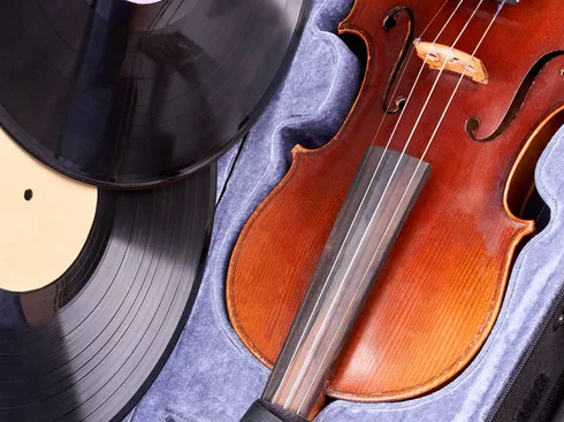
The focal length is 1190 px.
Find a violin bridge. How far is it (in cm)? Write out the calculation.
Location: (451, 61)
Edges: (414, 45), (488, 76)
Size in the image = sqrt((488 - 414)^2 + (76 - 45)^2) = 80 px
True size: about 4.3 cm
Depth = focal length * true size / size in the image = 1190 * 4.3 / 80 = 64.0 cm
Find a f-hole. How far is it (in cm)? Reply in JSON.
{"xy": [524, 93], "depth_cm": 62.8}
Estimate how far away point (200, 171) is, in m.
0.673
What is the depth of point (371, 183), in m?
0.618
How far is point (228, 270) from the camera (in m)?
0.658
